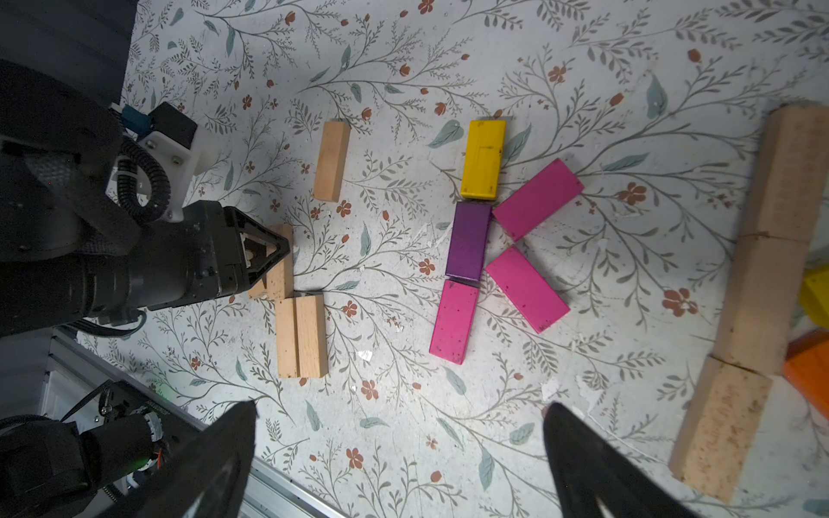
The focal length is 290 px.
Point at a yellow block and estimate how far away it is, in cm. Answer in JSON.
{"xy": [483, 158], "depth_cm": 23.9}
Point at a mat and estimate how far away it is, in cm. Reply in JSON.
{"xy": [403, 67], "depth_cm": 28.8}
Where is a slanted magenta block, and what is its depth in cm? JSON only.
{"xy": [539, 199], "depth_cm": 22.3}
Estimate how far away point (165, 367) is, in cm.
39.0
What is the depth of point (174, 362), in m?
0.384
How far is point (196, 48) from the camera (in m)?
0.409
